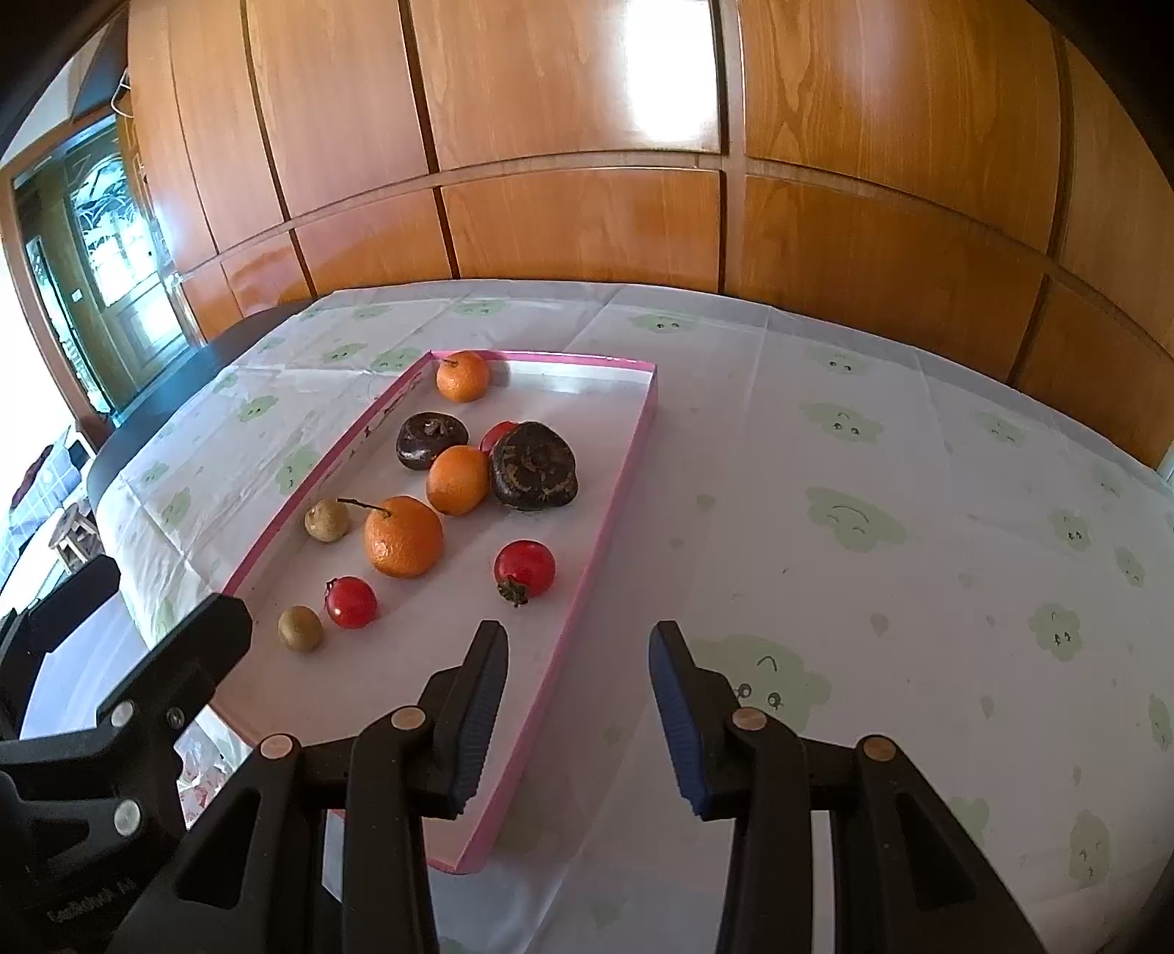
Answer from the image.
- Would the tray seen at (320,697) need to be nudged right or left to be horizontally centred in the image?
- Right
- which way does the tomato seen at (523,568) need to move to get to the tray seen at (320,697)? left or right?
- Left
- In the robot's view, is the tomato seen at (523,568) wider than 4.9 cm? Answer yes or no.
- No
